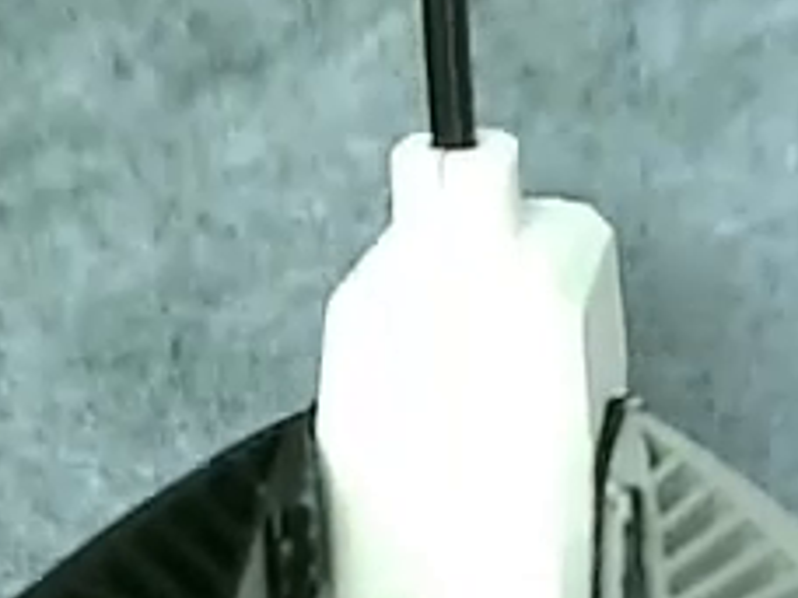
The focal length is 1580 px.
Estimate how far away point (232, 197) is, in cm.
15.7
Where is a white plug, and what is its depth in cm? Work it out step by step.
Position in the image: (467, 526)
Endpoints: (328, 490), (593, 510)
Apparent span = √((593 − 328)² + (510 − 490)²) = 266 px
Actual span ≈ 2.2 cm
Distance = focal length × actual span ÷ apparent span = 1580 × 2.2 ÷ 266 = 13.1 cm
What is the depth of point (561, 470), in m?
0.125
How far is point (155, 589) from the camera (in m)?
0.110
